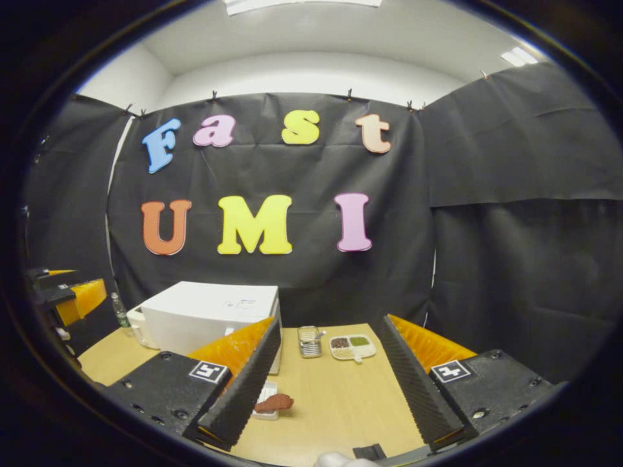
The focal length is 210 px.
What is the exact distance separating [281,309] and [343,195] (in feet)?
2.243

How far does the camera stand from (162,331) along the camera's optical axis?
434 mm

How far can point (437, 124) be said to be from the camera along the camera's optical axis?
33.12 inches

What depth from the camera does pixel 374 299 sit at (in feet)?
3.130

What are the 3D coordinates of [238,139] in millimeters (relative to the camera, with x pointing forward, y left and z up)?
(935, 386, 552)

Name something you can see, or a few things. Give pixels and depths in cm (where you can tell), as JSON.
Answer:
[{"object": "wooden table", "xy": [335, 409]}, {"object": "shiny metal box", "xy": [310, 342], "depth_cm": 63.1}, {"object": "little tray", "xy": [352, 346], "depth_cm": 63.7}]

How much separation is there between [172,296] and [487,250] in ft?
3.907

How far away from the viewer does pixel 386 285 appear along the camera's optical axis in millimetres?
958

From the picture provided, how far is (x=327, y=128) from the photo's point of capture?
3.170 feet

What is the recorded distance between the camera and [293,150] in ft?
3.156

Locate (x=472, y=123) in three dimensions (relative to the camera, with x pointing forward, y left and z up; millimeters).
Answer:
(606, -730, 593)

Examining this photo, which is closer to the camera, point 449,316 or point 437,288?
point 449,316

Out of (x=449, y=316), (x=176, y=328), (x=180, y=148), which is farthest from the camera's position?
(x=180, y=148)

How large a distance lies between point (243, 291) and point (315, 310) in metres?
0.426

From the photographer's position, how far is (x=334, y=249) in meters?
0.956

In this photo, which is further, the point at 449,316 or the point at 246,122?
the point at 246,122

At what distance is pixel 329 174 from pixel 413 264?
0.661 metres

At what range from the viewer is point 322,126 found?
96.5cm
